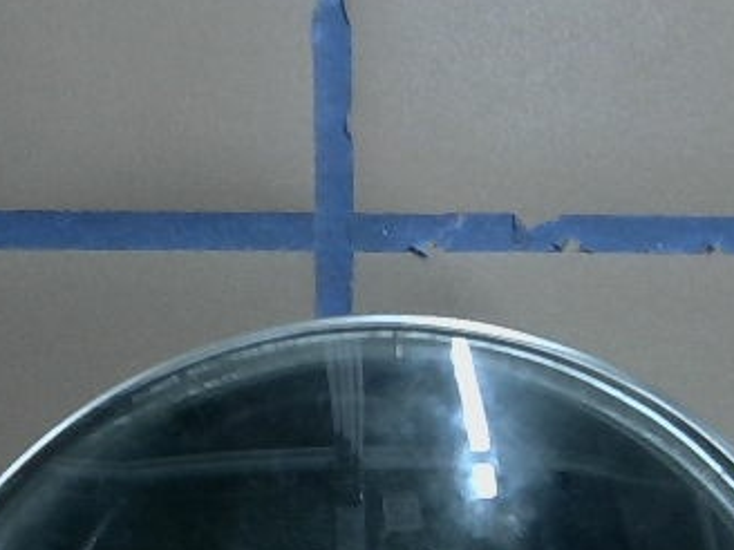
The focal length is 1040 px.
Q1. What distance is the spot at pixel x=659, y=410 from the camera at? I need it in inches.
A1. 8.6 inches.

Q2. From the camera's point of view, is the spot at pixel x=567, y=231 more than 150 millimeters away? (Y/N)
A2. Y.

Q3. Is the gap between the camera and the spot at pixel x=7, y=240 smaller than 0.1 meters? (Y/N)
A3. N.

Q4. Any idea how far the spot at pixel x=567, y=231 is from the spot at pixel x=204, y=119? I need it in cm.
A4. 9.8 centimeters.

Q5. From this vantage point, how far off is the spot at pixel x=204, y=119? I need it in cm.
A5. 26.7 centimeters.

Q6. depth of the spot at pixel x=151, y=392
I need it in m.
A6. 0.212 meters.

